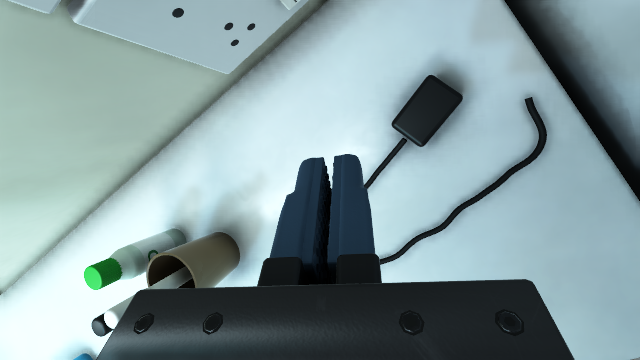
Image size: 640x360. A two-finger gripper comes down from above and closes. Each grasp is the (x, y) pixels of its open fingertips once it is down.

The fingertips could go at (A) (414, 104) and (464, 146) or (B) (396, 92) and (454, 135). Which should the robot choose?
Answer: B

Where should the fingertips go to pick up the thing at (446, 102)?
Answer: [[400, 95], [450, 131]]

